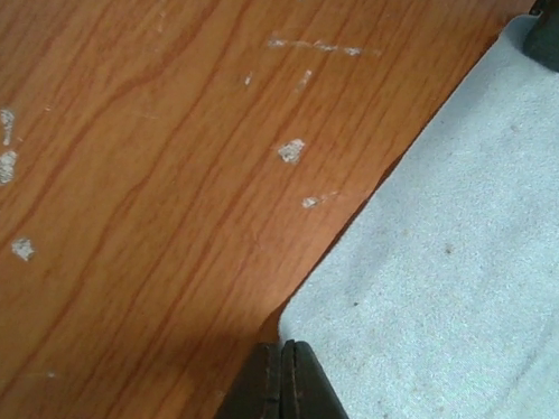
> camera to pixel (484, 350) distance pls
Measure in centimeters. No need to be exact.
Roughly 11 cm.
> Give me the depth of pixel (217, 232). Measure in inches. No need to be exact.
It's 4 in away.
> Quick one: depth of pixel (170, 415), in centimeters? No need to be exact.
Somewhere near 9 cm.
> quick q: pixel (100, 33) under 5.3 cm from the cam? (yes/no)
no
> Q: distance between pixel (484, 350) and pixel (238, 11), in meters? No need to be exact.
The distance is about 0.10 m.
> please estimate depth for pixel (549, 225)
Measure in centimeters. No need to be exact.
11 cm from the camera.
